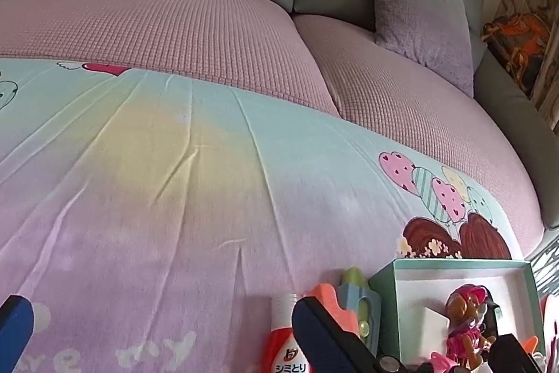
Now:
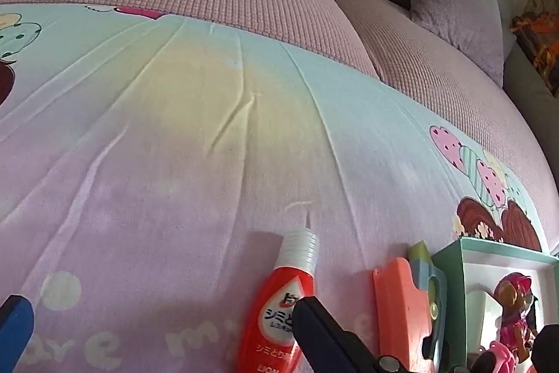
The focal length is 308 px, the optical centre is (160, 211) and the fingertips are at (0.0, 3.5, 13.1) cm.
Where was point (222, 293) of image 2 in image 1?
[161, 317]
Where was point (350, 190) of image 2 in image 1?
[283, 225]
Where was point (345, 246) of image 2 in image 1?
[275, 275]
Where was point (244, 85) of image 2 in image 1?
[190, 138]
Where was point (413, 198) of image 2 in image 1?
[351, 226]
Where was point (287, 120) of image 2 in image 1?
[227, 168]
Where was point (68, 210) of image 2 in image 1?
[40, 253]
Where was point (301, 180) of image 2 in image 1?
[235, 221]
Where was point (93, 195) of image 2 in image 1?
[59, 241]
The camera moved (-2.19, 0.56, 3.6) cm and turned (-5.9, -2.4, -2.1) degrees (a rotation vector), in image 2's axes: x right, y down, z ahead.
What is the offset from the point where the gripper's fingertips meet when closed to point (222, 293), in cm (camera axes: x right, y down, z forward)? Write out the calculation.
Same point in image 1: (161, 317)
Lens distortion: small
Corrected for the turn = (161, 317) rotated by (5.9, 2.4, 2.1) degrees = (170, 283)
Shift in x = 170 - 222 = -52 px
Pixels from centre = 170 - 160 = 10 px
Depth = (focal length * move right - pixels from centre * move ahead) / shift = (308 * (-2.19) - 10 * 3.6) / (-52) = (-674.52 - 36) / (-52) = -710.52 / (-52) = 13.7 cm
Right of the camera ~ 2.9 cm
Down from the camera ~ 3.8 cm
From the fingertips = (right, down, depth) - fingertips = (2.9, 3.8, 13.7) - (0.0, 3.5, 13.1) = (2.9, 0.3, 0.6) cm
If I closed now, would that point be between the fingertips? maybe
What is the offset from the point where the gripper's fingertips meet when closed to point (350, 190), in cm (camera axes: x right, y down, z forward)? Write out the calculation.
Same point in image 1: (283, 225)
Lens distortion: too large to triangulate
Depth by eye ~ 16.0 cm
Right of the camera ~ 11.5 cm
Down from the camera ~ -1.3 cm
From the fingertips = (right, down, depth) - fingertips = (11.5, -1.3, 16.0) - (0.0, 3.5, 13.1) = (11.5, -4.8, 2.9) cm
If I closed now, would that point be between the fingertips? no
